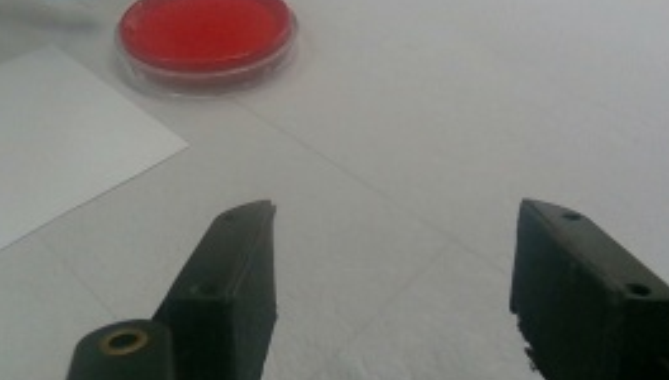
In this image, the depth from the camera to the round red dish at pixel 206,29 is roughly 24.9 cm.
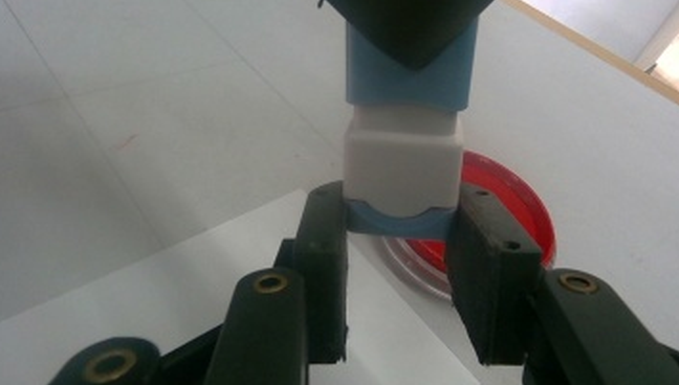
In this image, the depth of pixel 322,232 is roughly 7.8 cm.
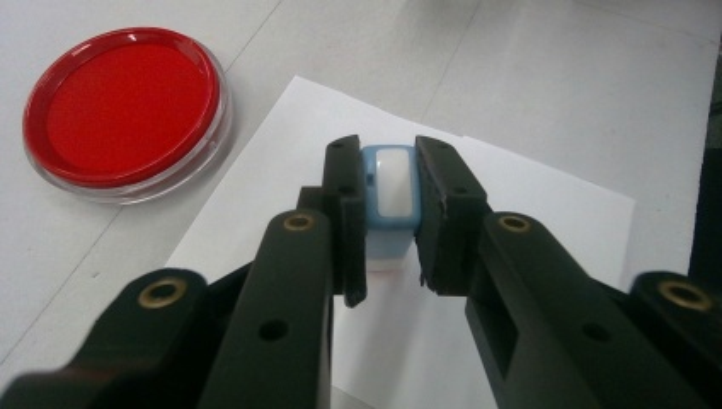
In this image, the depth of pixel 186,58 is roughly 15.6 cm.
